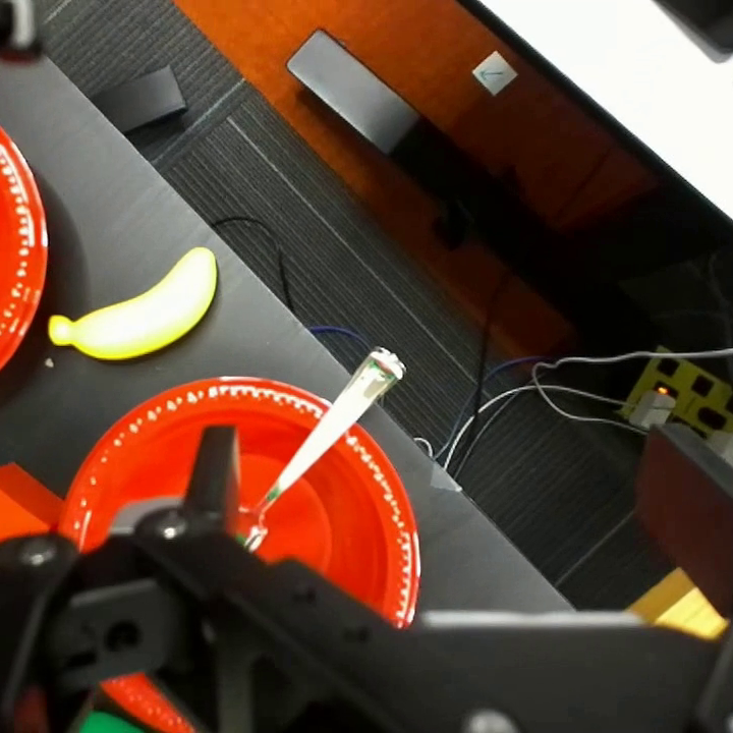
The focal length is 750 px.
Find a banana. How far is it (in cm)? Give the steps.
Location: (145, 315)
Edge pixels: (75, 347), (218, 279)
Span in the image = √((218 - 75)² + (347 - 279)²) = 158 px
Real span ≈ 8.5 cm
Depth = focal length · real span / span in the image = 750 · 8.5 / 158 = 40.3 cm
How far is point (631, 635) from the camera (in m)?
0.094
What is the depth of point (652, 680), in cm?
8.6
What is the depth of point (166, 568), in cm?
10.6
